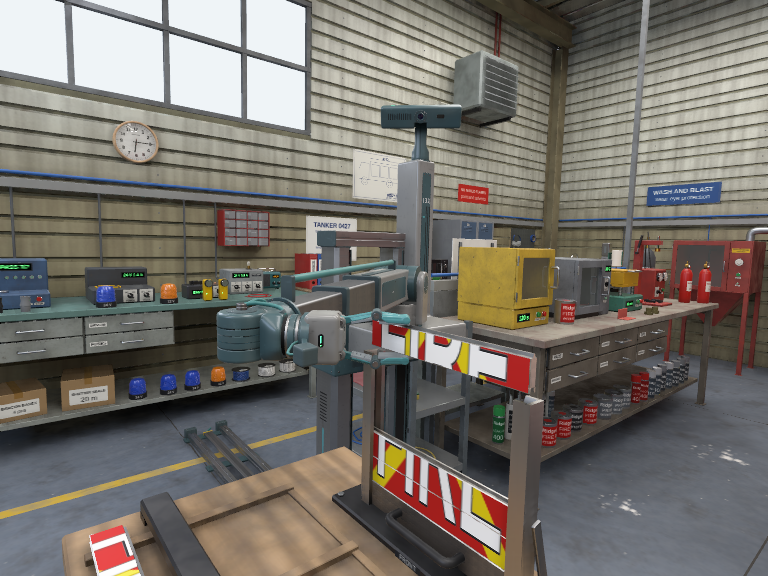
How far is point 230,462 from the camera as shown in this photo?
256.2 cm

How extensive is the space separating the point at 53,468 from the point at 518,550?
9.550 feet

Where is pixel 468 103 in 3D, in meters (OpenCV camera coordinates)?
(0.966, -2.110, 5.125)

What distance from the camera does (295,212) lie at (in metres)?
4.276

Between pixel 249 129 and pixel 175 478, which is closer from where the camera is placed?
pixel 175 478

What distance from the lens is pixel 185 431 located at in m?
2.880

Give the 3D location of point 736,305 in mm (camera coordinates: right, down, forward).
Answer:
(3861, 192, 4909)

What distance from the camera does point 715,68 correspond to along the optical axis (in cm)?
523.6

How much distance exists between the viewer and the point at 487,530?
21.21 inches

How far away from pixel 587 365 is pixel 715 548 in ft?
3.007

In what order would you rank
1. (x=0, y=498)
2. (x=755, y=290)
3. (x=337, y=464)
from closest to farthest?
1. (x=337, y=464)
2. (x=0, y=498)
3. (x=755, y=290)

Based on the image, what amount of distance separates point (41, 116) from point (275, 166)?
5.593ft

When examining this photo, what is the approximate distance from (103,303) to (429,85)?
411.4cm

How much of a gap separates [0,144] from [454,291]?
3076 mm

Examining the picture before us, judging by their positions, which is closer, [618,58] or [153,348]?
[153,348]

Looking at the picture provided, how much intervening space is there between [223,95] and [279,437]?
2.830 m

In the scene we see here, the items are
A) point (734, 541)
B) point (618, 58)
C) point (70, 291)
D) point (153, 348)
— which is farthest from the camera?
point (618, 58)

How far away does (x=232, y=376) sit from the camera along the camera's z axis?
353.0 centimetres

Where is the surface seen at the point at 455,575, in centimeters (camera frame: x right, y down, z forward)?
(9.1, 36.4, 56.7)

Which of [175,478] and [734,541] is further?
[175,478]

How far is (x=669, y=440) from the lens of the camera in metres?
3.050

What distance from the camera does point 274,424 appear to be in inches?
124.61

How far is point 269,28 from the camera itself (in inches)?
157.27
